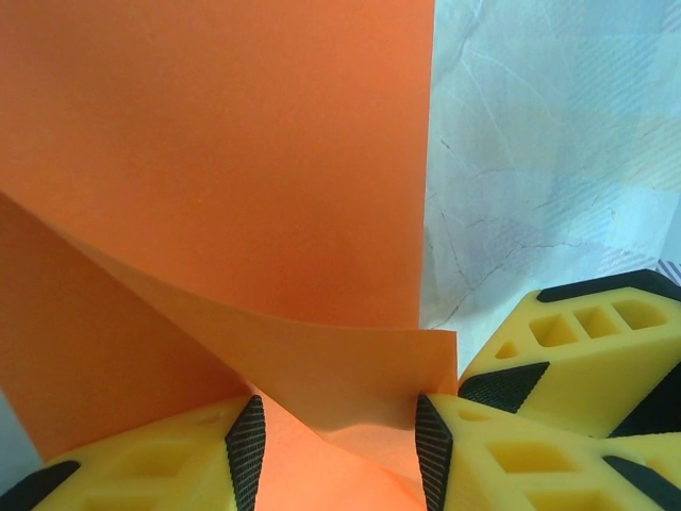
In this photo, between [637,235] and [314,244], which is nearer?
[314,244]

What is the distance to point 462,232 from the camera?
13.5 centimetres

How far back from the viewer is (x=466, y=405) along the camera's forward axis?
0.081 metres

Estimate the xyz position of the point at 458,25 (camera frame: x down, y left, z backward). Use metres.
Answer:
(-0.058, -0.031, -0.103)

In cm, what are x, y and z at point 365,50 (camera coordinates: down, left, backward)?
(-4.2, -0.6, -8.4)

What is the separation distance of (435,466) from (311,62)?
7.8cm

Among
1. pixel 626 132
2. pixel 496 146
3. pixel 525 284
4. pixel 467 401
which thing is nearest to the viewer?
pixel 467 401

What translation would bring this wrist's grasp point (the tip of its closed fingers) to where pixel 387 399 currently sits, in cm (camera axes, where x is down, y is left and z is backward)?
(-0.3, -1.1, -0.2)

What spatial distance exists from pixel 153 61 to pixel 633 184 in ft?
1.051

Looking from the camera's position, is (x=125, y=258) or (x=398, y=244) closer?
(x=125, y=258)

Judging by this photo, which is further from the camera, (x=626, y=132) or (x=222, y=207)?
(x=626, y=132)

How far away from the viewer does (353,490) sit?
0.130 m

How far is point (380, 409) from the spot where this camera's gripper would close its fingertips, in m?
0.010

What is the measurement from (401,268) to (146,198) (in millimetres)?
71

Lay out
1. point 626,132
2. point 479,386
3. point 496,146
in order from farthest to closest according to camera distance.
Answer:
point 626,132 > point 496,146 > point 479,386

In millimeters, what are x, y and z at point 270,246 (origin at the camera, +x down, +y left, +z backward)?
(-2, 12, -80)

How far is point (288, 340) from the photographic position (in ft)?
0.271

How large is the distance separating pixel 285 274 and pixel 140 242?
30 millimetres

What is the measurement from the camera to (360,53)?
0.083 metres

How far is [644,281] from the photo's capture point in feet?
0.401

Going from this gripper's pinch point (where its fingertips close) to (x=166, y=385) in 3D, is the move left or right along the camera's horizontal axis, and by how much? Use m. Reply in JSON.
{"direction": "left", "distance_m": 0.030}

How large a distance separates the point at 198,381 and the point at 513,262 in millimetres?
140

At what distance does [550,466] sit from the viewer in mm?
65

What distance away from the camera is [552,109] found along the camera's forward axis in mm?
156

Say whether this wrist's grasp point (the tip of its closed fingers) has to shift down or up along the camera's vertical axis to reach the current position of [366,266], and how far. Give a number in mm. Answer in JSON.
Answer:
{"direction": "up", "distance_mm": 33}

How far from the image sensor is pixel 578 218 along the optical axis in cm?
21.8

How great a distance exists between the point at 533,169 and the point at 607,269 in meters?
0.194
